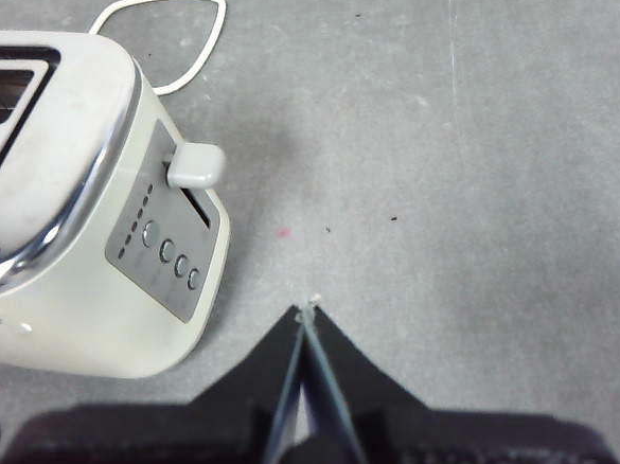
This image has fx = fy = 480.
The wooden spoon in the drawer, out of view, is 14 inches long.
Query: what is distance between the surface at (475, 94) and the lever at (196, 165)
I need it in inches. Just the number.
Result: 10.8
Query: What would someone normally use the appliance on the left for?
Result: It is normally used for toasting slices of bread.
Query: Which object has the greater depth, the lever at (196, 165) or the surface at (290, 264)?
Result: surface at (290, 264)
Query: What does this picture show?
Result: It shows a robot gripper's view of a cream toaster on a grey surface.
Query: the surface at (279, 307) or the surface at (135, 230) nearer to camera
Result: surface at (135, 230)
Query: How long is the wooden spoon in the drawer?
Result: The wooden spoon is 14 inches long.
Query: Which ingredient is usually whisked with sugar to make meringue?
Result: Egg whites
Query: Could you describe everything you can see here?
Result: A cream-coloured appliance with a slot on top, a shiny metal band and a side panel with a lever and round buttons sits at the left on a grey, slightly marked surface. A white cord loops behind it, and a few dark specks and a small pink spot are scattered on the surface. Dark gripper fingers reach in from the bottom edge.
